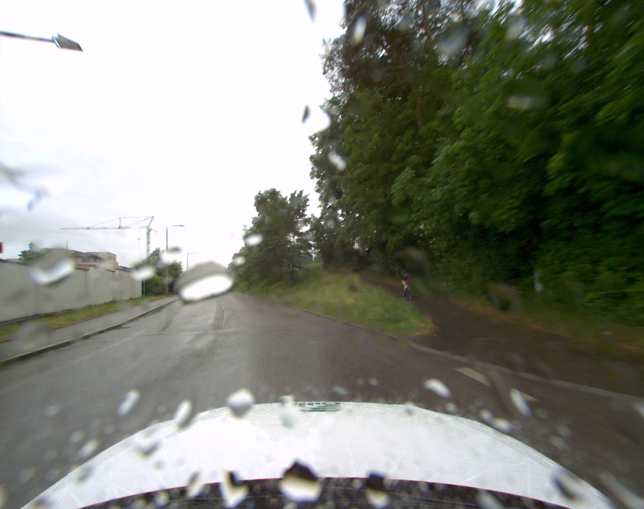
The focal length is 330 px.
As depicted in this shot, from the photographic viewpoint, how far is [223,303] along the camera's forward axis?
21724 millimetres

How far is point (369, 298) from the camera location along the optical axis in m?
12.9

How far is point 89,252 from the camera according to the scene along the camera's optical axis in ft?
211

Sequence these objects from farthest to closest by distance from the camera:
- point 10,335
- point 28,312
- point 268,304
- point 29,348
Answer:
1. point 268,304
2. point 28,312
3. point 10,335
4. point 29,348

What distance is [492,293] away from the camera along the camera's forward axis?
444 inches

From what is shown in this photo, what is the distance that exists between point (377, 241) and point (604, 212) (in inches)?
618

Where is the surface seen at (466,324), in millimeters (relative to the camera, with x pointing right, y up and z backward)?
(3403, -1643, -7841)

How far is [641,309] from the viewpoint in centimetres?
651

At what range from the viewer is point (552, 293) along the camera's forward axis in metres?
8.74

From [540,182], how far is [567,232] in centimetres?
135

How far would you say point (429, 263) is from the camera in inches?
650

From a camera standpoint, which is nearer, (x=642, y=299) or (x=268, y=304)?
(x=642, y=299)

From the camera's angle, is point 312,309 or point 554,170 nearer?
point 554,170

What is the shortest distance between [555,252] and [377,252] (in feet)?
52.3

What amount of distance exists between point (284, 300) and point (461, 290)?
1125 centimetres

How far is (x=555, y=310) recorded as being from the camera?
7926 millimetres

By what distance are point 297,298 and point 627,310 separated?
15144 mm

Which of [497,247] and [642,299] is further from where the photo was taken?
[497,247]

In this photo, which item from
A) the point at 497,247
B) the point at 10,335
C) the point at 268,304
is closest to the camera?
the point at 10,335

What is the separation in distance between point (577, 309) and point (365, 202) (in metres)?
15.3

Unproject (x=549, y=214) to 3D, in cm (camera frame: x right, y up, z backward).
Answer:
(563, 96, -847)

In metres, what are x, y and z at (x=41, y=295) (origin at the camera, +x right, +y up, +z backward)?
(-11.77, -1.69, -13.22)

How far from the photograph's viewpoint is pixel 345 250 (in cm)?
3222
